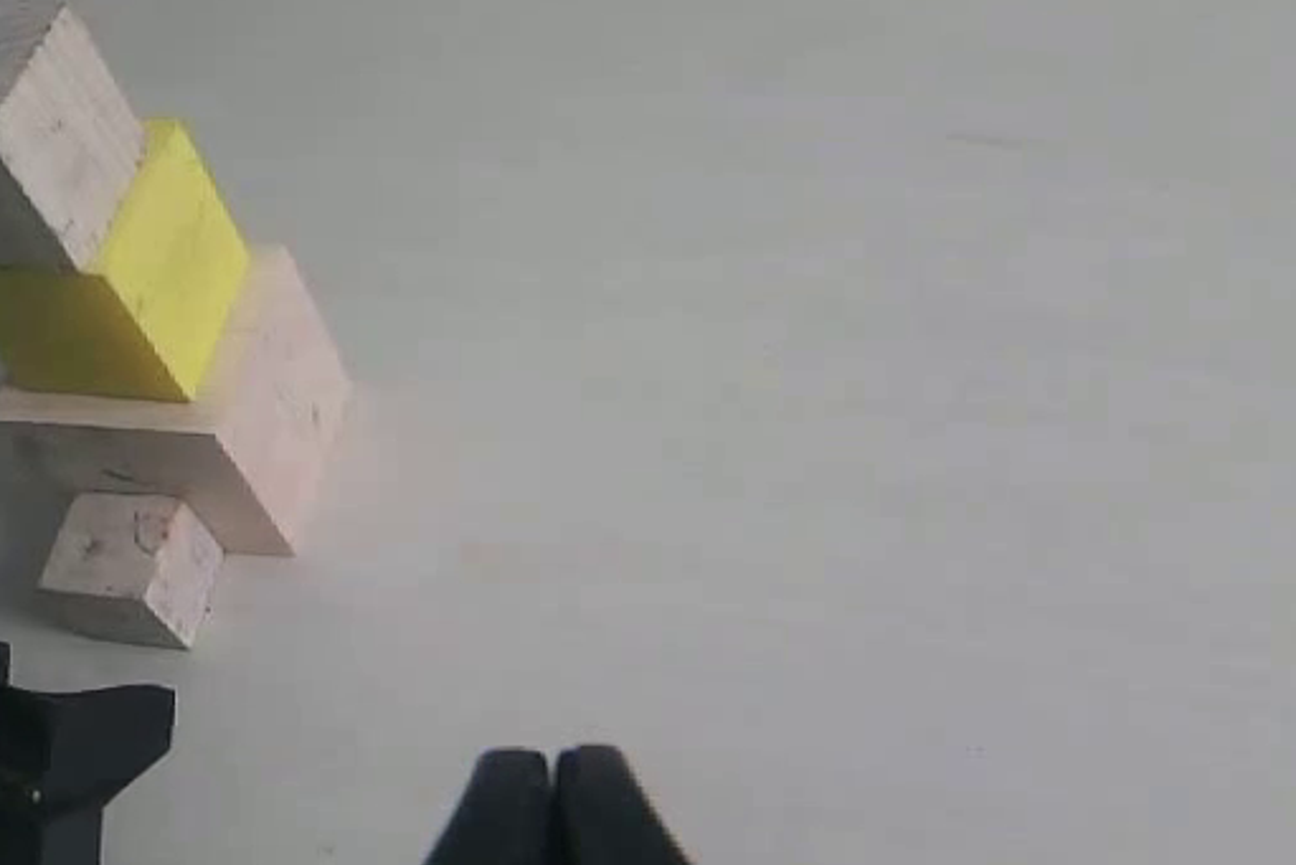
(1) Do you know how wide the small cube @ (x=130, y=569) is?
[a] 0.100 metres
[b] 0.053 metres
Solution: [b] 0.053 metres
(2) I'd like the distance from the camera to the yellow cube @ (x=120, y=328).
[a] 2.092 metres
[b] 0.646 metres
[c] 0.359 metres
[d] 1.163 metres
Solution: [c] 0.359 metres
(3) Depth estimate for the small cube @ (x=130, y=569), please.
[a] 0.414 metres
[b] 0.261 metres
Solution: [a] 0.414 metres
